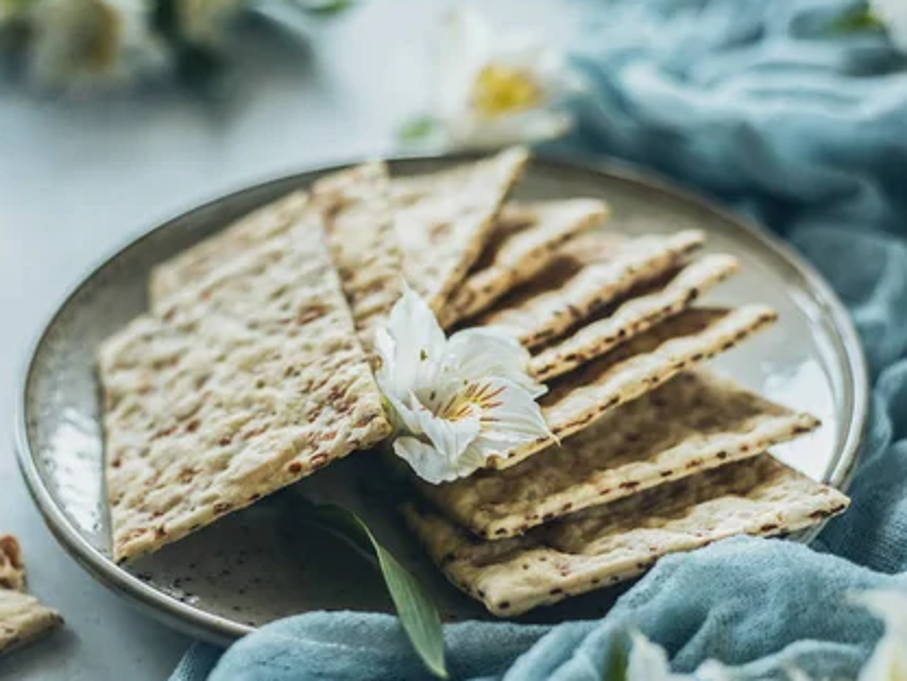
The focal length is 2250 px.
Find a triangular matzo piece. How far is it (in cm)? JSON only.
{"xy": [624, 533], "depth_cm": 59.9}
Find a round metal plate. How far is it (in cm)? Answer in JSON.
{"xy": [323, 577], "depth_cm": 61.6}
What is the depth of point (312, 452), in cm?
59.7
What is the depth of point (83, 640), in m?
0.629
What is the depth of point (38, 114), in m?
0.863
